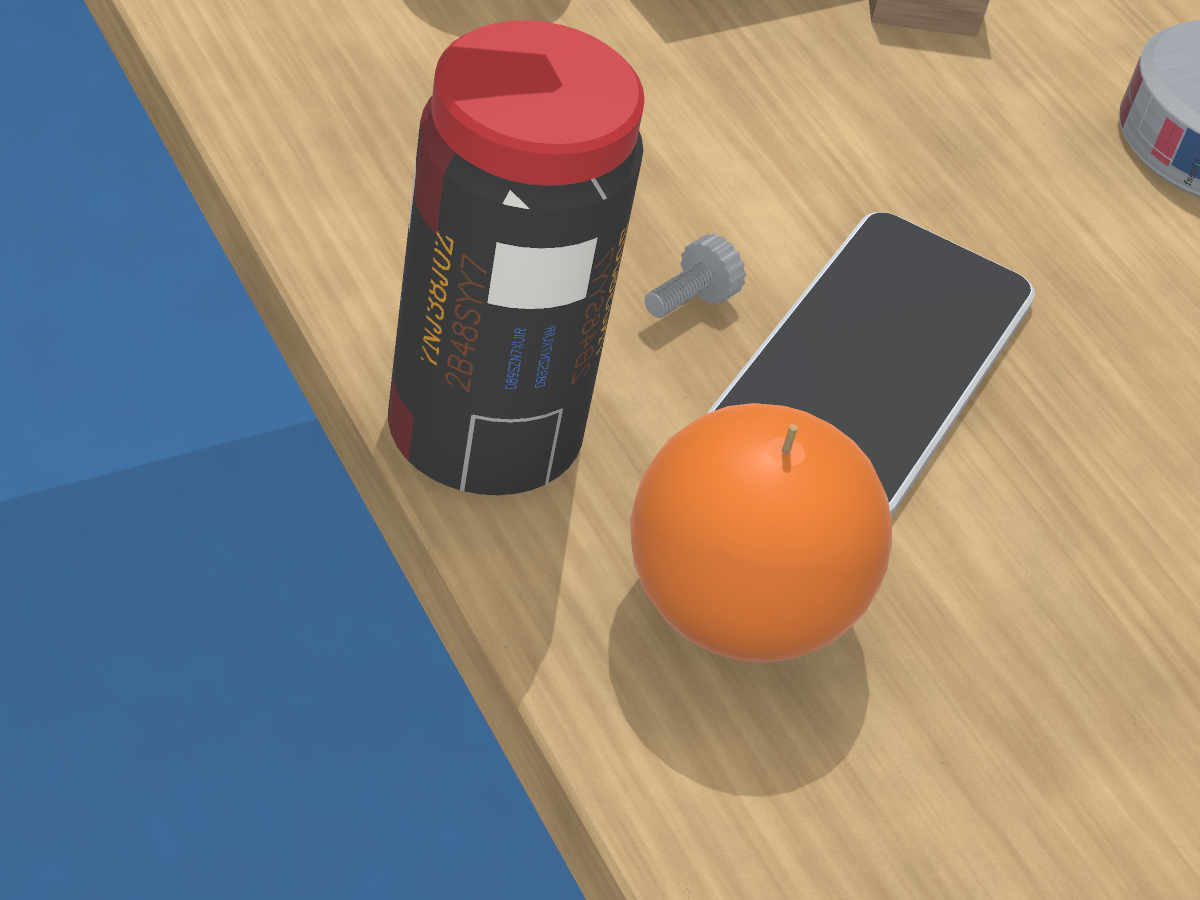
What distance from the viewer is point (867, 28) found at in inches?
35.42

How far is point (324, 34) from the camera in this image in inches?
33.12

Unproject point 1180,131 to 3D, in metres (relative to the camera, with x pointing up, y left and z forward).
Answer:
(0.125, -0.228, 0.837)

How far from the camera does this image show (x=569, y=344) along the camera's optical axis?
2.103ft

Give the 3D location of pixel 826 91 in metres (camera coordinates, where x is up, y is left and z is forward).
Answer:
(0.146, -0.092, 0.865)

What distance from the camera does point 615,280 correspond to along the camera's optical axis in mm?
646

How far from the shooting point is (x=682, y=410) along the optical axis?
0.729 metres

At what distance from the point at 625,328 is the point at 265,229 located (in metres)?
0.133

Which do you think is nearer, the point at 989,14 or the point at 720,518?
the point at 720,518

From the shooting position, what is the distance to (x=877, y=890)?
0.610 m

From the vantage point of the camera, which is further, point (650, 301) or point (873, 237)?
point (873, 237)

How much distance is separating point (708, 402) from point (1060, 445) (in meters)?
0.125

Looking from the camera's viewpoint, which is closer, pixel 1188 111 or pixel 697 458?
pixel 697 458

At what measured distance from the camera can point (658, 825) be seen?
614mm

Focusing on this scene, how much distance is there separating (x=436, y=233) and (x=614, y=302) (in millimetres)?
155

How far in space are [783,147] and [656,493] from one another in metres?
0.252

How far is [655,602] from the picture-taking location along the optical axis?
63.8cm
